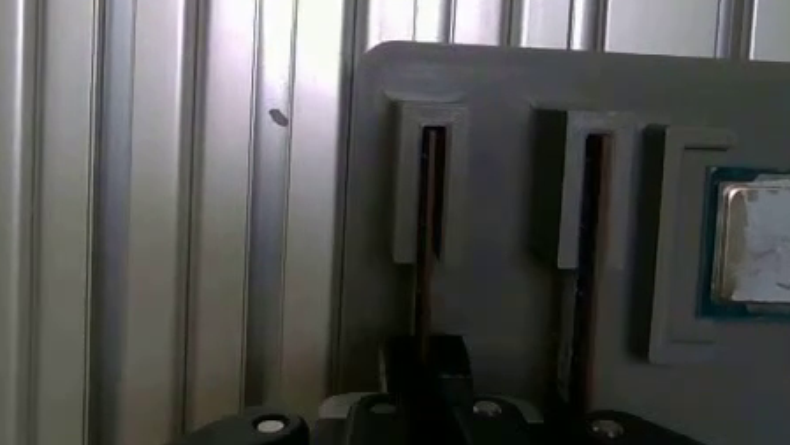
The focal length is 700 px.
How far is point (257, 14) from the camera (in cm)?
17.5
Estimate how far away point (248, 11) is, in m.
0.174
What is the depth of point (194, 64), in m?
0.175
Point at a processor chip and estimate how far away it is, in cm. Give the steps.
Pixel: (773, 262)
Endpoints: (773, 317), (779, 171)
Size in the image = sqrt((779 - 773)^2 + (317 - 171)^2) = 146 px
Physical size ≈ 3.6 cm
Depth = focal length * physical size / size in the image = 700 * 3.6 / 146 = 17.3 cm
